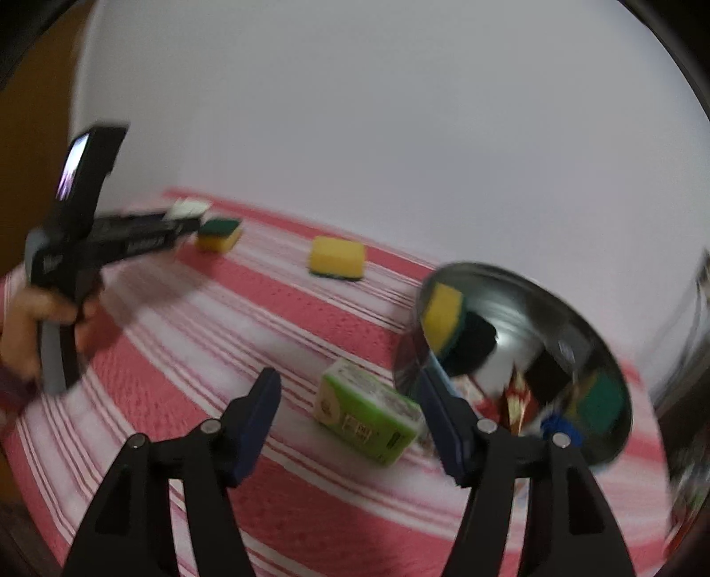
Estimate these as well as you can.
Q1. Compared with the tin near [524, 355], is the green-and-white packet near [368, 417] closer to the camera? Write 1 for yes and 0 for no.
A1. 1

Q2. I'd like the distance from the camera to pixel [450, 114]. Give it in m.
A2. 0.300 metres or so.

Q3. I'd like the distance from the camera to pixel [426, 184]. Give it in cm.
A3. I'd estimate 37.4 centimetres.

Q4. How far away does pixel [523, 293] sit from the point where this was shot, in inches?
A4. Its depth is about 11.6 inches.

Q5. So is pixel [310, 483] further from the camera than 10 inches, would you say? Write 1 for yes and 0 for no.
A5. 0

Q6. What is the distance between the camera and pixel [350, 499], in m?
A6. Pixel [350, 499] sits about 0.147 metres away.

